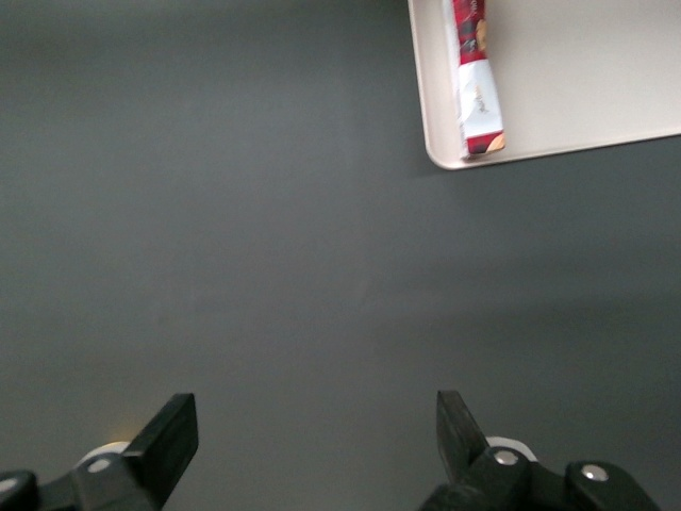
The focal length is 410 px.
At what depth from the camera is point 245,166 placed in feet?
1.780

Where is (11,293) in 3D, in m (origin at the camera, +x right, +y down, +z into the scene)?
(-0.506, 0.049, 0.625)

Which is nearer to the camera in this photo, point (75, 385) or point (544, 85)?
point (544, 85)

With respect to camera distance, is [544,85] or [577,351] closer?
[544,85]

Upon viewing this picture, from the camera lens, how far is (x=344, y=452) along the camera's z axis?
1.996ft

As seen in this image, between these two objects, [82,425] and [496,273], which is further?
[82,425]

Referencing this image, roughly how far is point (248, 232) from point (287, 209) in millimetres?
64

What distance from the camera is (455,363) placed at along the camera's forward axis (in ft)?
1.838

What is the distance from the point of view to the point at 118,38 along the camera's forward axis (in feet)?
1.739

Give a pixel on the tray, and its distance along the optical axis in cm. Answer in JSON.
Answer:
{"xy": [595, 73], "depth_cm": 47.0}

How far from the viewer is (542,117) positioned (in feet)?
1.594

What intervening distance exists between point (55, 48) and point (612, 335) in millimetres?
817

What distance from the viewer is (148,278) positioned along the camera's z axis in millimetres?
592

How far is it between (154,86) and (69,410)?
0.517 meters

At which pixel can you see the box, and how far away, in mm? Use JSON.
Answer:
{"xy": [477, 85], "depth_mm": 473}

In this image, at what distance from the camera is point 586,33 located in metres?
0.463

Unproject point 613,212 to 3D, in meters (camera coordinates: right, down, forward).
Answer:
(0.328, -0.059, 0.498)

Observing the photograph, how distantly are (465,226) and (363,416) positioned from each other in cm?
30.5

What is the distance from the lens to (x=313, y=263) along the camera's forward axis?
1.828ft
